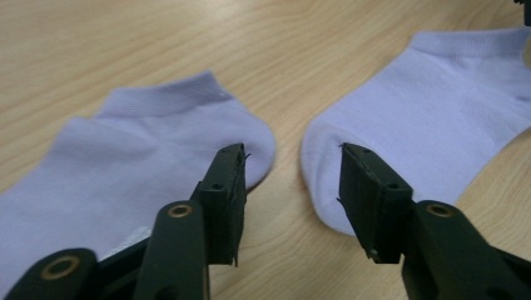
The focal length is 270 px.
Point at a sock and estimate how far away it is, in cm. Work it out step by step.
Position in the image: (440, 110)
Edge pixels: (382, 71), (472, 180)
Size in pixels = sqrt((472 - 382)^2 + (180 - 71)^2) = 141 px
Real size ≈ 8.3 cm
Depth = focal length * real size / size in pixels = 270 * 8.3 / 141 = 15.9 cm
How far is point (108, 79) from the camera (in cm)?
16.2
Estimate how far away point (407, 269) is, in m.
0.070
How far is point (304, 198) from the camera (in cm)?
13.9
